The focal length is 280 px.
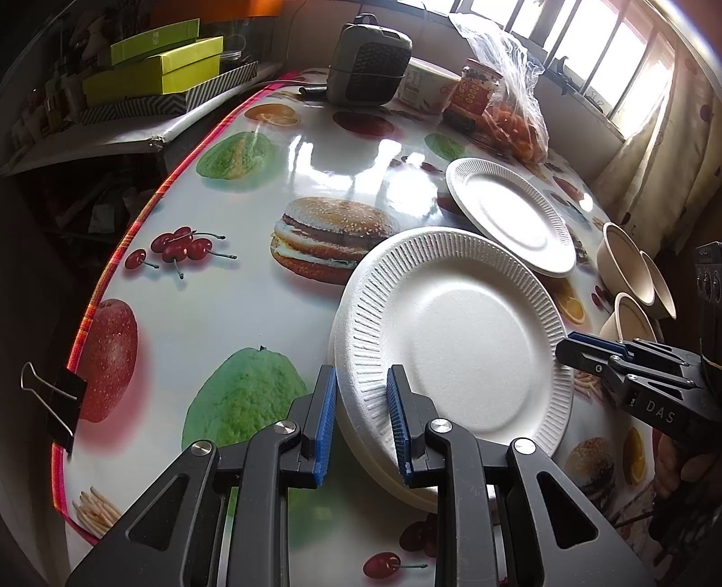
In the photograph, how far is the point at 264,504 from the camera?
0.048m

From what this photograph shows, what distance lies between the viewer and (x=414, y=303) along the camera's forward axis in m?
0.161

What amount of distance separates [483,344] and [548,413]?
0.224 feet

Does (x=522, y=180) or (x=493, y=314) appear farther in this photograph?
(x=522, y=180)

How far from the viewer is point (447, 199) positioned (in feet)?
0.815

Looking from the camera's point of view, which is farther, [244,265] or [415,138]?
[415,138]

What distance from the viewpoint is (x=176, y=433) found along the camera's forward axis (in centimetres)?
10.7

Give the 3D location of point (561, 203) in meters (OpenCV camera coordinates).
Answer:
(0.340, -0.168, 0.354)

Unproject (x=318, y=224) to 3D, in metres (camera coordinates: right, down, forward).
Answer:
(-0.029, -0.057, 0.194)

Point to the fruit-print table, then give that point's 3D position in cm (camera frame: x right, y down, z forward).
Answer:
[235,307], at (-7.1, 0.2, 14.8)

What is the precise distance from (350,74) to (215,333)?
34.6 cm

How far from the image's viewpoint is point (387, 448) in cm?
10.7

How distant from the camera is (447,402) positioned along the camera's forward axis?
0.458 feet

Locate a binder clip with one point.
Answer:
[54,398]

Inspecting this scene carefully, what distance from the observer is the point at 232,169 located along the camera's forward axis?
0.678 ft

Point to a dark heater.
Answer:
[370,63]

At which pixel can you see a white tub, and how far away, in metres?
[424, 86], 0.351 metres

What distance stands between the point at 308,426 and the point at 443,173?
29.0 cm

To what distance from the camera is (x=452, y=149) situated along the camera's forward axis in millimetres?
322

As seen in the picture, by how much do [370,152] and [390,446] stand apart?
0.269m

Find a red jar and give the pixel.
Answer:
(474, 90)

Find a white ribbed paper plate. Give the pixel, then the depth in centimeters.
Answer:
[456, 343], 15.8 centimeters

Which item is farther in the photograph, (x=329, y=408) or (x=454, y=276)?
(x=454, y=276)
